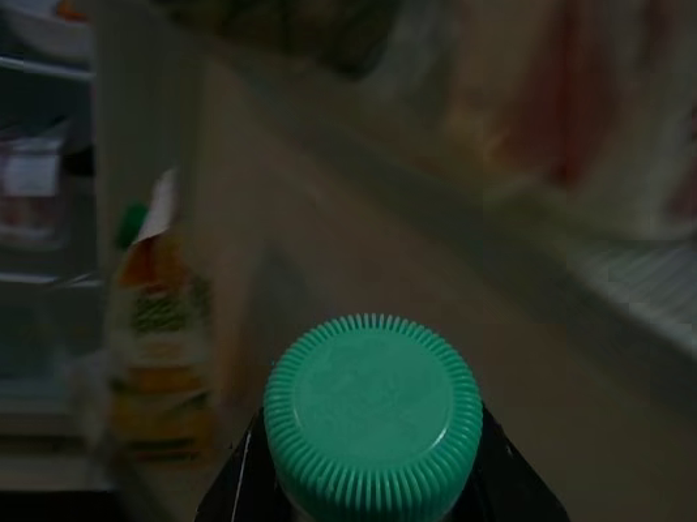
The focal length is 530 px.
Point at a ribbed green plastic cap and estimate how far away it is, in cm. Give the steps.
Location: (372, 401)
Edge pixels: (265, 426), (480, 426)
Span in the image = 480 - 265 = 215 px
True span ≈ 3.0 cm
Depth = focal length × true span / span in the image = 530 × 3.0 / 215 = 7.4 cm
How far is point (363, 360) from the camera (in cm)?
7.8
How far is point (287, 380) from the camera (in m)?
0.07
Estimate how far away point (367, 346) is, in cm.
8.0
